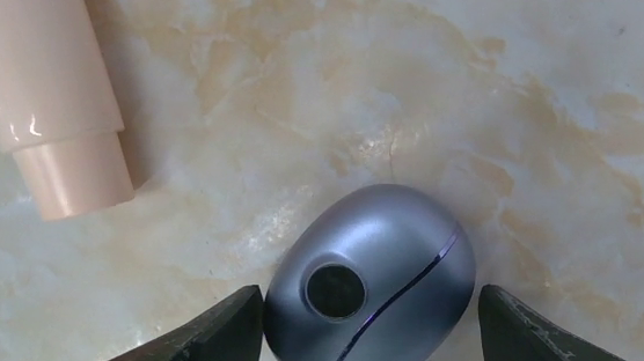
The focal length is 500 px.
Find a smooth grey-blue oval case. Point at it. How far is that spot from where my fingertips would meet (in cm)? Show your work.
Where the fingertips would meet: at (371, 297), depth: about 14.9 cm
Smooth grey-blue oval case: at (368, 294), depth: about 12.6 cm
Forward = object depth - fingertip depth = 12.6 - 14.9 = -2.3 cm
Right of the fingertips: about 0.0 cm
Down from the fingertips: about -0.4 cm
Distance = sqrt(forward^2 + right^2 + down^2) = sqrt((-2.3)^2 + 0.0^2 + (-0.4)^2) = 2.3 cm
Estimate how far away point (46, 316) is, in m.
0.171
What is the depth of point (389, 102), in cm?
14.2
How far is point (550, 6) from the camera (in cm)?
13.2
